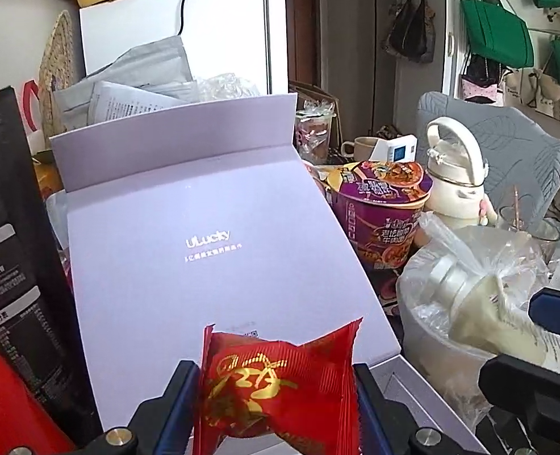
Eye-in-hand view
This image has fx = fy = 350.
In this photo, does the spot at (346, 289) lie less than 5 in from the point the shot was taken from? No.
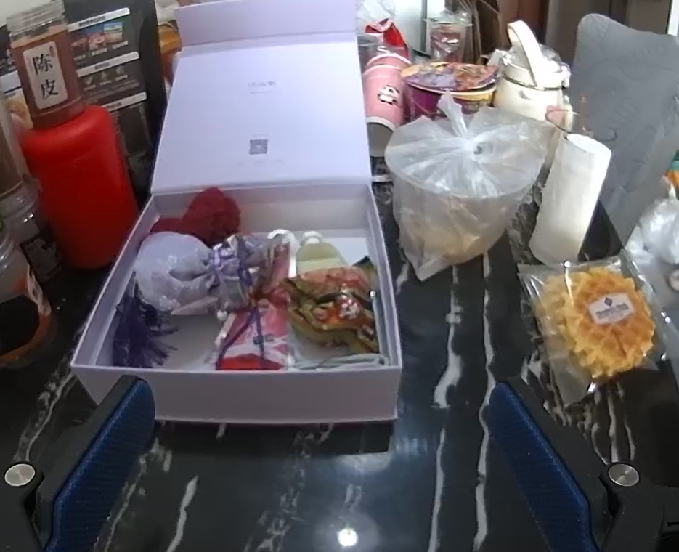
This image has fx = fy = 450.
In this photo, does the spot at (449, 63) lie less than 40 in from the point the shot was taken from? Yes.
